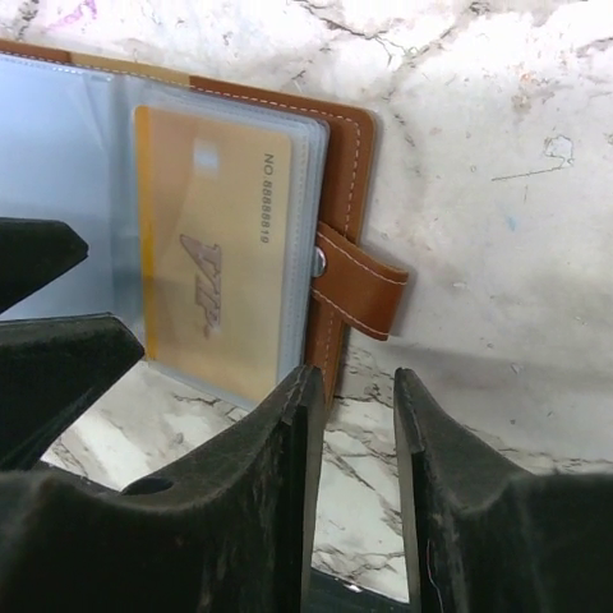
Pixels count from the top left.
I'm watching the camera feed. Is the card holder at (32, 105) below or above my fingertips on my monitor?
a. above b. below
a. above
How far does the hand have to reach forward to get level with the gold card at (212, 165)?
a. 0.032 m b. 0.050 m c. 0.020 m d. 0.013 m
b. 0.050 m
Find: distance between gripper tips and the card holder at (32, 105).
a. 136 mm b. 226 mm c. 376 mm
a. 136 mm
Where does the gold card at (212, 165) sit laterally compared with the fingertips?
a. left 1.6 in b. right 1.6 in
a. left 1.6 in
